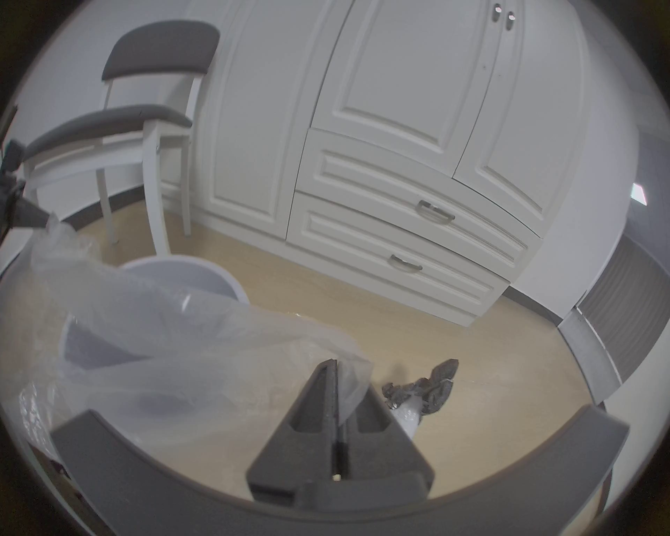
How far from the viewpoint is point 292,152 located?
1.481 ft

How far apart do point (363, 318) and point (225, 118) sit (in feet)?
2.571

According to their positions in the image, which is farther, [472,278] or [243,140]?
[472,278]

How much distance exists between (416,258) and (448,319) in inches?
12.72

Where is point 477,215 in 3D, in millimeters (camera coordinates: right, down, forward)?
(398, -150, 415)

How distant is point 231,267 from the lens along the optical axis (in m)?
0.546

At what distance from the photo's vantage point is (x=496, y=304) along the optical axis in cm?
92.0

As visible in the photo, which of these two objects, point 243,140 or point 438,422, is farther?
point 243,140

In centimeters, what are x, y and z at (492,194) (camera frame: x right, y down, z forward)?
(43.4, -20.3, 37.9)

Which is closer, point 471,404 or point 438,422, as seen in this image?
point 438,422

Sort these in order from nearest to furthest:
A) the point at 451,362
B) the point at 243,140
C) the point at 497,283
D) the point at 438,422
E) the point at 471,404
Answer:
the point at 451,362, the point at 438,422, the point at 471,404, the point at 243,140, the point at 497,283

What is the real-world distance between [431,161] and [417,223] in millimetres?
171

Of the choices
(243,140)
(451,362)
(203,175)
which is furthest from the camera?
(203,175)

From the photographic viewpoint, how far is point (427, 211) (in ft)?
1.476

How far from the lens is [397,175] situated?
424mm

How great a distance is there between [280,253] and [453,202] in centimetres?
58.3

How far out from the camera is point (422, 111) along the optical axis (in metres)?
0.329

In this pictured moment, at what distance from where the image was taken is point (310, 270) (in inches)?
25.68

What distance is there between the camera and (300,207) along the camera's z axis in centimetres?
53.6

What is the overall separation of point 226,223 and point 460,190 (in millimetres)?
798

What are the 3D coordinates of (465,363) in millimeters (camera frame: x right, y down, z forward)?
(437, 318, 485)

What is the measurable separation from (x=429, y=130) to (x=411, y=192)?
0.168m

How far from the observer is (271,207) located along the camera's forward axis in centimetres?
55.8
